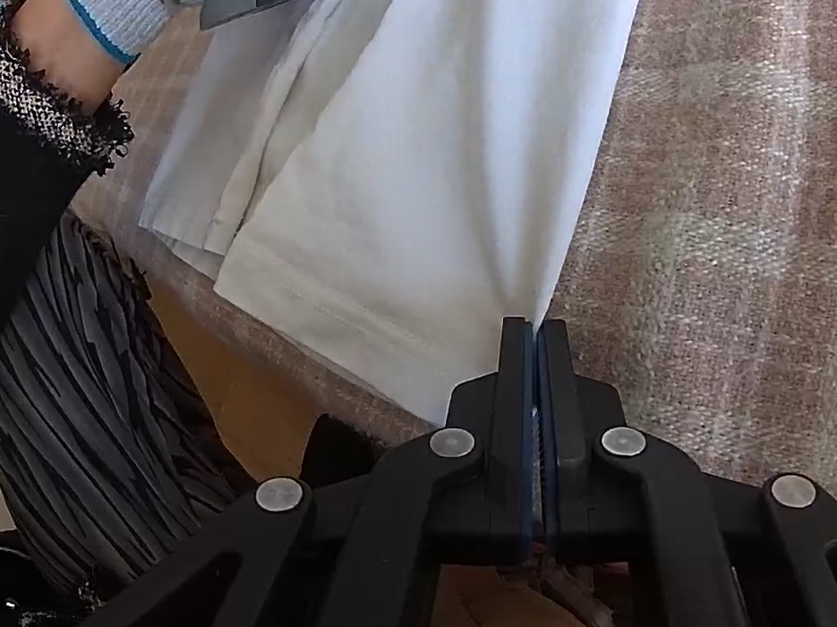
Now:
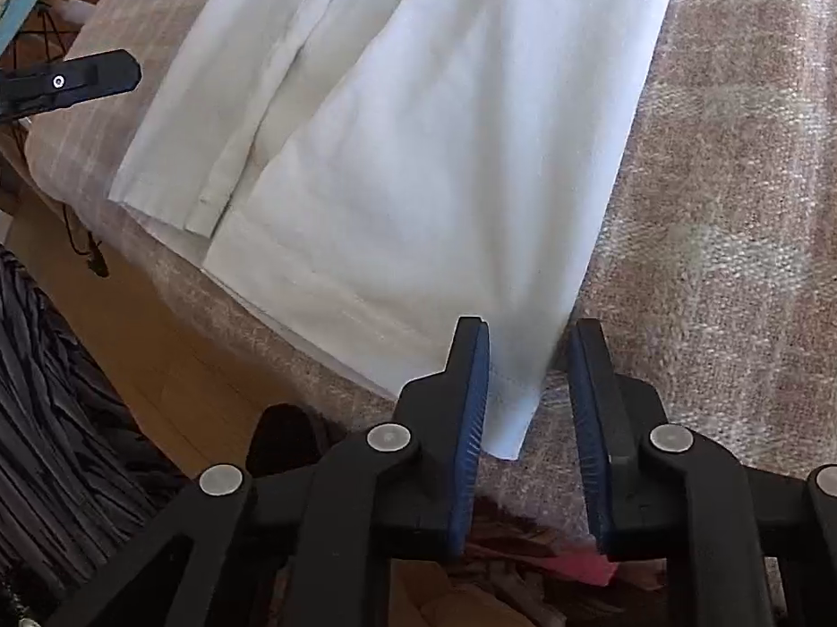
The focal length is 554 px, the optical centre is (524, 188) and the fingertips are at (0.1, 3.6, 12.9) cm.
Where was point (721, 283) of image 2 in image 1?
[696, 271]
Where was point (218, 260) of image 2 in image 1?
[229, 280]
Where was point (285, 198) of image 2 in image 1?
[287, 215]
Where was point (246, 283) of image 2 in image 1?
[257, 300]
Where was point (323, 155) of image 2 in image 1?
[323, 169]
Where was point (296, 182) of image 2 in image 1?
[297, 199]
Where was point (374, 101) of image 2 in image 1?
[367, 113]
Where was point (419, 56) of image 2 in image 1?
[407, 64]
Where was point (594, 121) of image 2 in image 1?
[571, 113]
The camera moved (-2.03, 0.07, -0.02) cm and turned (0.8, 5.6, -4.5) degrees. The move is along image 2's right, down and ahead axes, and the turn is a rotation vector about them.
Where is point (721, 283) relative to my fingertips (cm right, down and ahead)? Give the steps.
In image 1: (696, 271)
Lens distortion: small
Without the rotation = (696, 271) rotated by (-0.8, -5.6, 4.5) degrees = (631, 288)
Disparity in x = 631 - 721 = -90 px
Pixels from centre = 631 - 524 = 107 px
Depth = (focal length * move right - pixels from centre * move ahead) / disparity = (554 * (-2.03) - 107 * (-0.02)) / (-90) = (-1124.62 - (-2.14)) / (-90) = -1122.48 / (-90) = 12.5 cm
Right of the camera ≈ 4.7 cm
Down from the camera ≈ 2.2 cm
From the fingertips = (right, down, depth) - fingertips = (4.7, 2.2, 12.5) - (0.1, 3.6, 12.9) = (4.6, -1.4, -0.4) cm
Between the fingers? maybe
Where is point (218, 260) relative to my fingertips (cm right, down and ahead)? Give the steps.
In image 1: (229, 280)
Lens distortion: significant, but it mostly cancels in the depth
Without the rotation = (229, 280) rotated by (-0.8, -5.6, 4.5) degrees = (147, 267)
Disparity in x = 147 - 218 = -71 px
Pixels from centre = 147 - 524 = -377 px
Depth = (focal length * move right - pixels from centre * move ahead) / disparity = (554 * (-2.03) - (-377) * (-0.02)) / (-71) = (-1124.62 - 7.54) / (-71) = -1132.16 / (-71) = 15.9 cm
Right of the camera ≈ -9.9 cm
Down from the camera ≈ 2.3 cm
From the fingertips = (right, down, depth) - fingertips = (-9.9, 2.3, 15.9) - (0.1, 3.6, 12.9) = (-10.0, -1.3, 3.0) cm
Between the fingers? no
